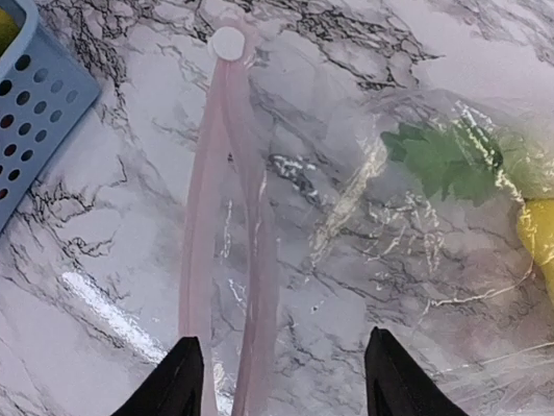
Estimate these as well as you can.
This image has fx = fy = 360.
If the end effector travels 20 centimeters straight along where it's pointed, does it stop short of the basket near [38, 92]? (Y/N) N
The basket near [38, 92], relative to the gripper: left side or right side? left
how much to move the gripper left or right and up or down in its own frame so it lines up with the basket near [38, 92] 12.3 centimeters left / 5.5 centimeters up
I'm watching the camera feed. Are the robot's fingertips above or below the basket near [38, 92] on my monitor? below
